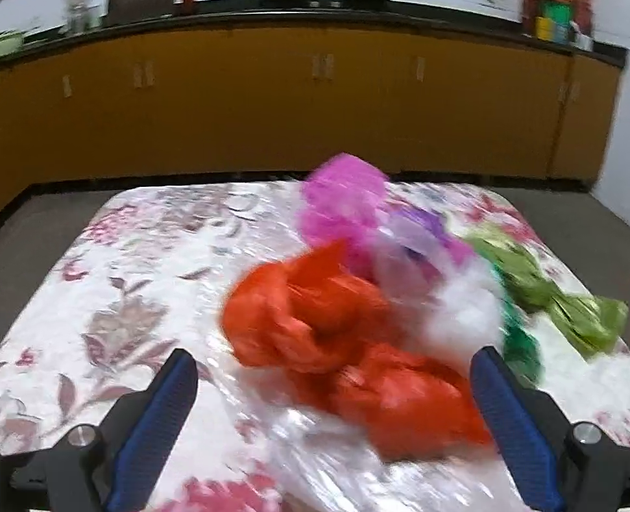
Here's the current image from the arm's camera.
Input: Estimate depth: the crumpled red bag at pixel (339,347).
a) 19 cm
b) 3 cm
c) 6 cm
d) 10 cm
Output: a)
Input: Work out how far the floral table at pixel (131,295) is from the surface at (424,439).
a) 49 cm
b) 15 cm
c) 89 cm
d) 27 cm
Output: d)
Input: Which one's further back, the surface at (13,108) or the floral table at pixel (131,295)?
a) the floral table at pixel (131,295)
b) the surface at (13,108)
Output: b)
Input: Tell me the distance between the camera and the surface at (412,344).
a) 21 cm
b) 12 cm
Output: a)
Input: the surface at (55,63) further than 300 cm from cam
a) Yes
b) No
Output: b)
Input: How far away does the surface at (310,111) sit from the point where this was shot?
a) 158 cm
b) 38 cm
c) 77 cm
d) 324 cm
Output: a)
Input: Need the camera-distance difference: the surface at (39,244) minus the surface at (424,439).
a) 198 cm
b) 114 cm
Output: b)
